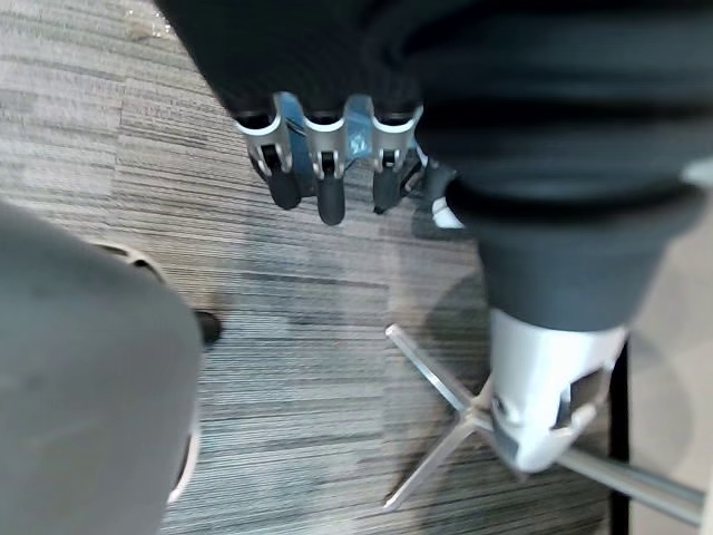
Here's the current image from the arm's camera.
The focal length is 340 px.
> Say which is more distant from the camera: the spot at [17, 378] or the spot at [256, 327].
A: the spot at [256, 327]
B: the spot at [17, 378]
A
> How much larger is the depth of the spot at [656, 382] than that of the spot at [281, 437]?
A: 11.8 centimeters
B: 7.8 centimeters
A
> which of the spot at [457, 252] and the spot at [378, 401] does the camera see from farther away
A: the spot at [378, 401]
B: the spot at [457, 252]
B
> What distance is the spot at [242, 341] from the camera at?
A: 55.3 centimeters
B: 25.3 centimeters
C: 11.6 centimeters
A
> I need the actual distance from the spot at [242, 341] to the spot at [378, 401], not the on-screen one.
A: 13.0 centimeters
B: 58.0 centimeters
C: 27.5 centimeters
C
